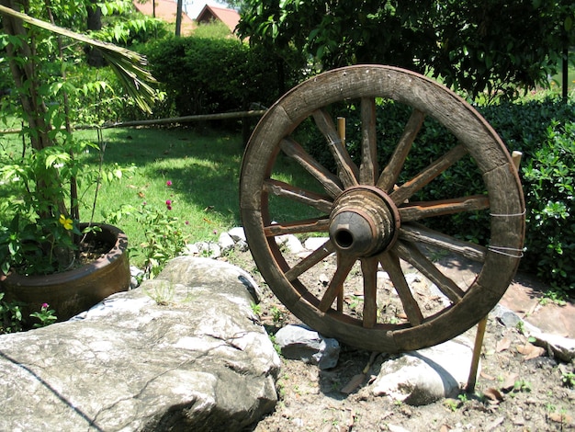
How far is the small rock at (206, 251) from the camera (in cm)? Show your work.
Edges: (197, 249), (221, 251)
True span ≈ 20.5 cm
Span in the image = sqrt((221 - 197)^2 + (251 - 249)^2) = 24 px
Focal length ≈ 540 px
Depth = focal length * true span / span in the image = 540 * 20.5 / 24 = 461.2 cm
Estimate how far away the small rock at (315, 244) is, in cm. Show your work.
Edges: (305, 240), (327, 240)
True span ≈ 20.3 cm
Span in the image = 327 - 305 = 22 px
Depth = focal length * true span / span in the image = 540 * 20.3 / 22 = 498.3 cm
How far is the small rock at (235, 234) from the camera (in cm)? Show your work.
Edges: (227, 233), (244, 233)
True span ≈ 15.3 cm
Span in the image = 244 - 227 = 17 px
Depth = focal length * true span / span in the image = 540 * 15.3 / 17 = 486.0 cm
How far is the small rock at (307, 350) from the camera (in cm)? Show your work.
Edges: (274, 336), (339, 355)
True span ≈ 41.3 cm
Span in the image = sqrt((339 - 274)^2 + (355 - 336)^2) = 68 px
Depth = focal length * true span / span in the image = 540 * 41.3 / 68 = 328.0 cm
